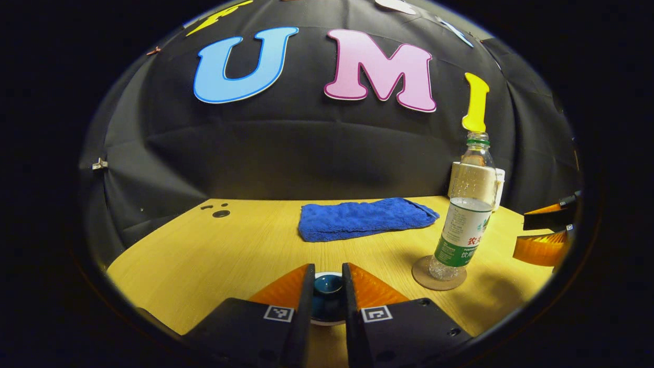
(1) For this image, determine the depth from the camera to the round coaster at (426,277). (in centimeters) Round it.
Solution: About 6 cm
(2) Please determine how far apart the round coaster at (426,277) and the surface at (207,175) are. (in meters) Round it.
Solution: About 0.21 m
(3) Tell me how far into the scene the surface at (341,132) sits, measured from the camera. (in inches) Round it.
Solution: About 6 in
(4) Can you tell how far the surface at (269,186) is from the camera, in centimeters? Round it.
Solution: About 17 cm
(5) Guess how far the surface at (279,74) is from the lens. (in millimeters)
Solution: About 116 mm
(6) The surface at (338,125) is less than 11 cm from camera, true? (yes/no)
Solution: No
